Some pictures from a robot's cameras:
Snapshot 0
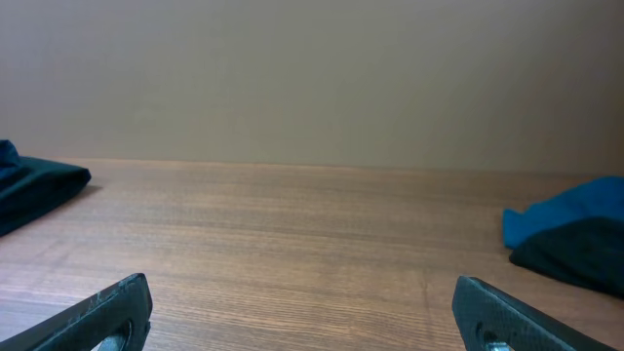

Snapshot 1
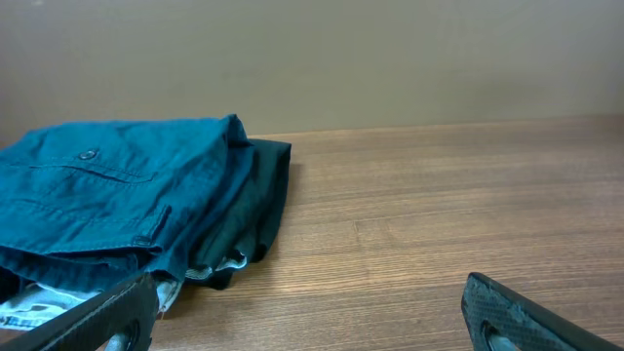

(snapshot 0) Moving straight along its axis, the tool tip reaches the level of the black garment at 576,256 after 20.3 centimeters.
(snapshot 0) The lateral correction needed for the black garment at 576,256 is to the right.
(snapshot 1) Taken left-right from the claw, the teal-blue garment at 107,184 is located 18.7 centimeters to the left.
